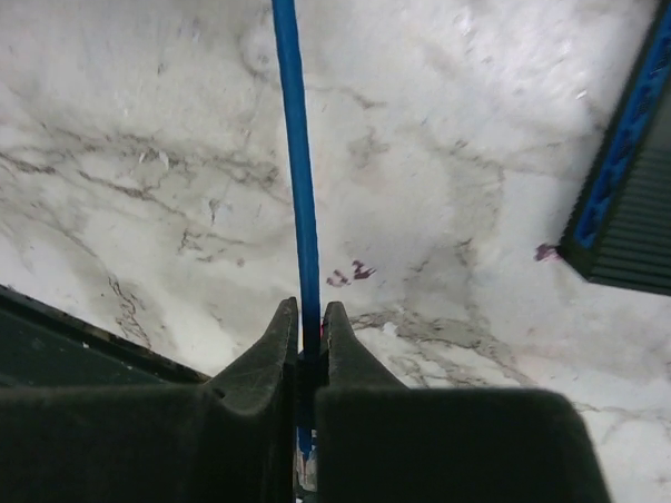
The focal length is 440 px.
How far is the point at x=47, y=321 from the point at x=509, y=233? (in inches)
9.0 inches

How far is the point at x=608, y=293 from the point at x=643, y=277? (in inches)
1.4 inches

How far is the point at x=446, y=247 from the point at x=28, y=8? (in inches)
7.3 inches

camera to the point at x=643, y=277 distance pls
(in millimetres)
157 millimetres

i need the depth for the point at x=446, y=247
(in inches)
7.4 inches

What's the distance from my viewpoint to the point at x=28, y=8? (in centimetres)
16.0 centimetres

